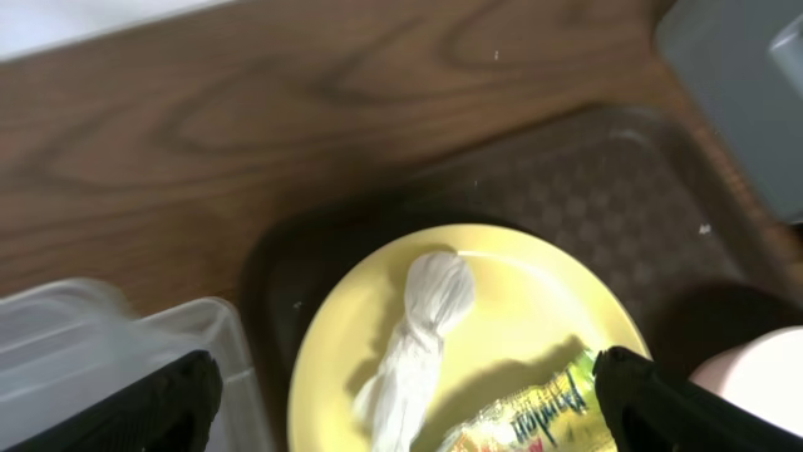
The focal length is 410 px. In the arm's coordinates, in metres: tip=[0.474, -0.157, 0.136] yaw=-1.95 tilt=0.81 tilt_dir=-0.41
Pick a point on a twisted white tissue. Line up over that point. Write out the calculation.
Twisted white tissue: at (420, 329)
Spot straight below the gripper: (393, 374)
Error right in the image ≈ 0.013 m
Error up in the image ≈ 0.021 m
Image right, in the arm's axes = (cos(yaw), sin(yaw)) = (cos(-1.95), sin(-1.95)) = (-0.370, -0.929)
Image up, in the arm's axes = (-sin(yaw), cos(yaw)) = (0.929, -0.370)
Move = error right · image right + error up · image up = 0.013 · (-0.370, -0.929) + 0.021 · (0.929, -0.370) = (0.015, -0.020) m
New position = tip + move = (0.474, -0.157) + (0.015, -0.020) = (0.489, -0.177) m
Length of the move = √(0.015² + (-0.020)²) = 0.025 m
Lined up already (within 0.02 m)? 0.025 ≥ 0.02, so no
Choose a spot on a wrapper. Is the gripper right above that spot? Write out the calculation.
Wrapper: at (540, 414)
Spot straight below the gripper: (393, 374)
Error right in the image ≈ 0.076 m
Error up in the image ≈ -0.019 m
Image right, in the arm's axes = (cos(yaw), sin(yaw)) = (cos(-1.95), sin(-1.95)) = (-0.370, -0.929)
Image up, in the arm's axes = (-sin(yaw), cos(yaw)) = (0.929, -0.370)
Move = error right · image right + error up · image up = 0.076 · (-0.370, -0.929) + (-0.019) · (0.929, -0.370) = (-0.046, -0.064) m
New position = tip + move = (0.474, -0.157) + (-0.046, -0.064) = (0.428, -0.221) m
Length of the move = √((-0.046)² + (-0.064)²) = 0.079 m
Lined up (within 0.02 m)? 0.079 ≥ 0.02, so no
